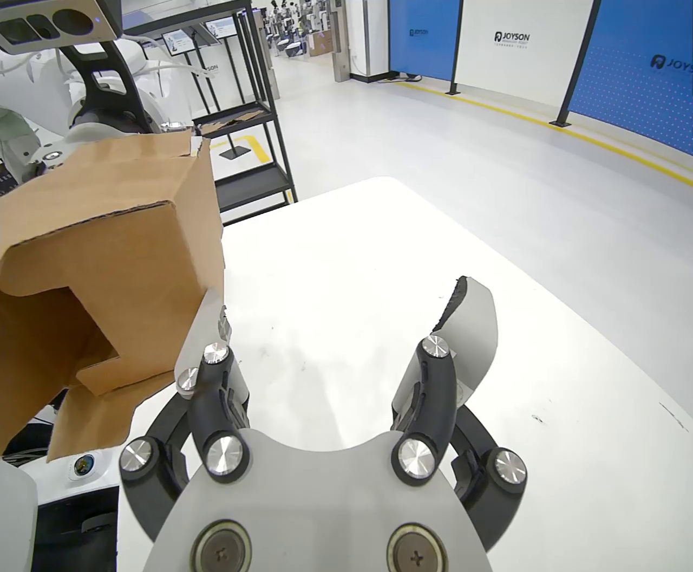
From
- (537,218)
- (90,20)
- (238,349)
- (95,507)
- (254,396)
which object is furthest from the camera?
(537,218)

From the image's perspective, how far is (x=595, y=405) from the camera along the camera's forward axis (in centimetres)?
25.2

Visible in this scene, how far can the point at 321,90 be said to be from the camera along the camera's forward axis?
12.597 feet

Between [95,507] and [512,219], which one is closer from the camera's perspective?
[95,507]

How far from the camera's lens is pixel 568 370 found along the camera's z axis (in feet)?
0.919

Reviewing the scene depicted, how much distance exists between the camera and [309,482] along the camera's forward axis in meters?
0.056

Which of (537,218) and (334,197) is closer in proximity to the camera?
(334,197)

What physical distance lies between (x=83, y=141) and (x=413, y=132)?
9.346 feet

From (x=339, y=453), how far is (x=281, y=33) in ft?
19.932

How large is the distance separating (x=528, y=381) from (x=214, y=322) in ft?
1.115

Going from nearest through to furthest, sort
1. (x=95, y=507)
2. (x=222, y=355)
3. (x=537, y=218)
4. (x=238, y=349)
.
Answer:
(x=222, y=355) < (x=238, y=349) < (x=95, y=507) < (x=537, y=218)

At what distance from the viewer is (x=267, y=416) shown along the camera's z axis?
30.9 centimetres

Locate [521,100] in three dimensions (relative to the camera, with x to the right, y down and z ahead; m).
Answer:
(1.983, -1.880, 2.404)

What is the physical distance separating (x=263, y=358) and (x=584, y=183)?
2306mm

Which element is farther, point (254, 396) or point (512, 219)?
point (512, 219)

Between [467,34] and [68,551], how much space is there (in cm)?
436.1

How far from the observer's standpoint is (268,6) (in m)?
3.995

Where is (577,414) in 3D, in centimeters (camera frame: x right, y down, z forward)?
(26.5, 13.4, 25.1)

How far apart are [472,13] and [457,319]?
3881 mm

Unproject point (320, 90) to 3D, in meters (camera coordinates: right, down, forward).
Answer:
(-0.082, -2.968, 3.844)

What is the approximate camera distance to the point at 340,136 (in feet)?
8.483

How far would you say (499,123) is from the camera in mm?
2314

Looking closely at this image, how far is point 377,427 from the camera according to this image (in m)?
0.283
